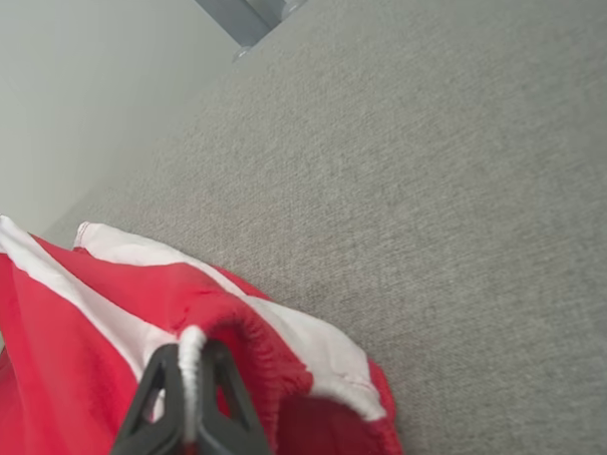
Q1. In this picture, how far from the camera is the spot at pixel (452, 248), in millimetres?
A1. In camera coordinates, the spot at pixel (452, 248) has a depth of 167 millimetres.

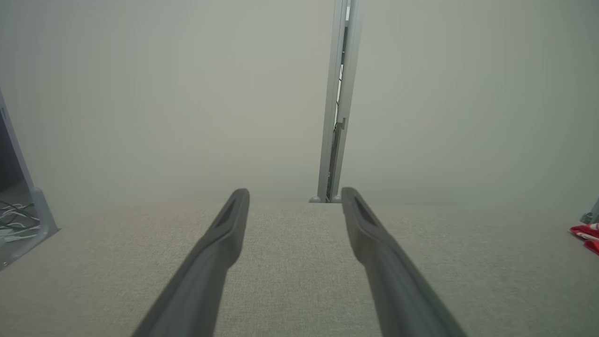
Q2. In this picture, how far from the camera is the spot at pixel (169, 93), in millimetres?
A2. In camera coordinates, the spot at pixel (169, 93) has a depth of 625 millimetres.

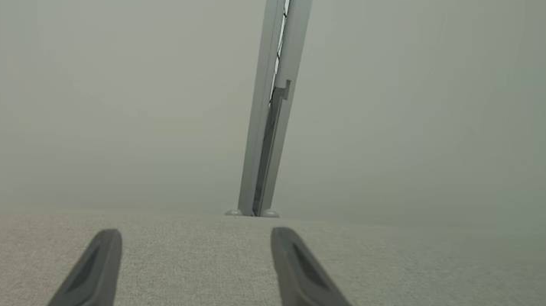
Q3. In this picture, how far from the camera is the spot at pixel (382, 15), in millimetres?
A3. In camera coordinates, the spot at pixel (382, 15) has a depth of 693 millimetres.

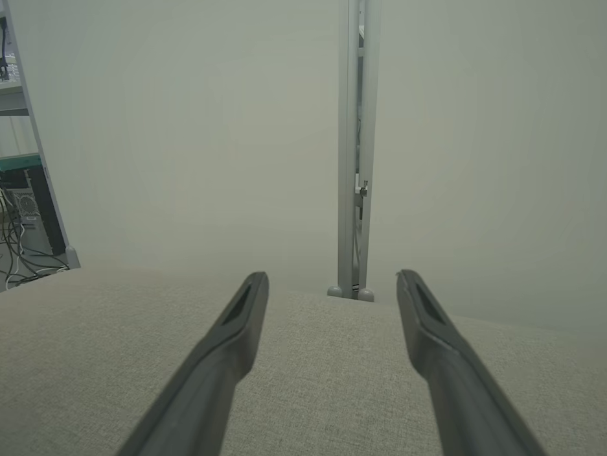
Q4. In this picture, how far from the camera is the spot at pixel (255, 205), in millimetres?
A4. In camera coordinates, the spot at pixel (255, 205) has a depth of 789 millimetres.

